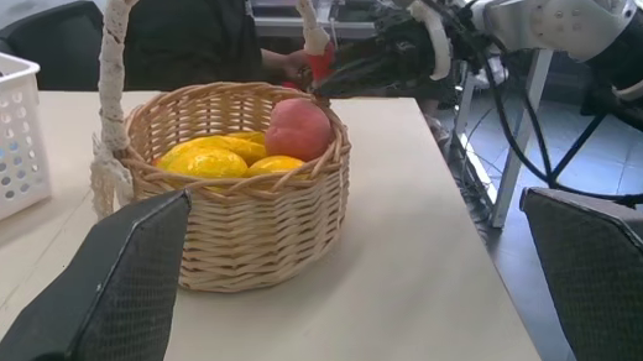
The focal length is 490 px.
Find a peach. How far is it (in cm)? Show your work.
Pixel: (299, 127)
Opposite edges: (295, 158), (305, 100)
Size in the image = sqrt((305 - 295)^2 + (158 - 100)^2) = 59 px
Actual size ≈ 5.0 cm
Distance = focal length * actual size / size in the image = 490 * 5.0 / 59 = 41.5 cm
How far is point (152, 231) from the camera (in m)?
0.079
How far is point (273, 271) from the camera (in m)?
0.359
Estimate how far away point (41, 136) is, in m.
0.462
